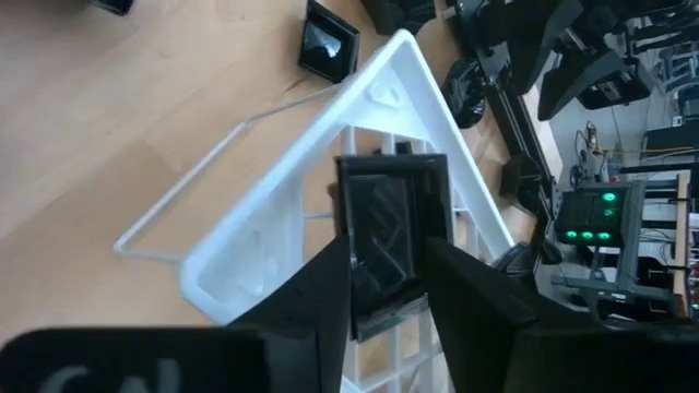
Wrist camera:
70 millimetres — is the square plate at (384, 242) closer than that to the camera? no
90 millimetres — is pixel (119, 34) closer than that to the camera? no
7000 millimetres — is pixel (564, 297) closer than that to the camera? yes
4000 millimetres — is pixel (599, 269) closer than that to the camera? yes
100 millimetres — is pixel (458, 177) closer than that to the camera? no
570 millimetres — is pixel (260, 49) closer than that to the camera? yes
